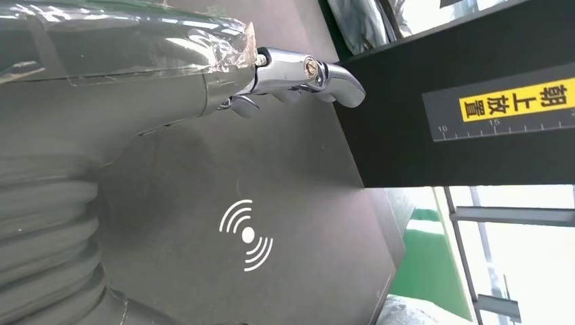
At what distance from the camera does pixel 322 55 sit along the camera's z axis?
259mm
